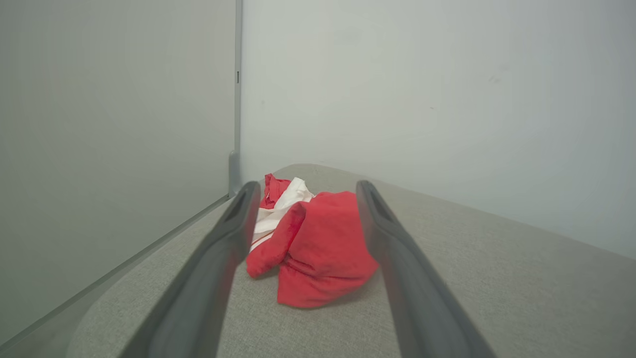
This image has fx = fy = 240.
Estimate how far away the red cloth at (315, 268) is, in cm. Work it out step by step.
Actual size ≈ 10.0 cm
Edge pixels: (291, 208), (329, 301)
Size in pixels = √((329 - 291)² + (301 - 208)²) = 100 px
Depth = focal length × actual size / size in pixels = 240 × 10.0 / 100 = 24.0 cm
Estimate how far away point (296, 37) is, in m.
0.691
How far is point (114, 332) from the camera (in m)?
0.201
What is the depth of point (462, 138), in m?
0.604
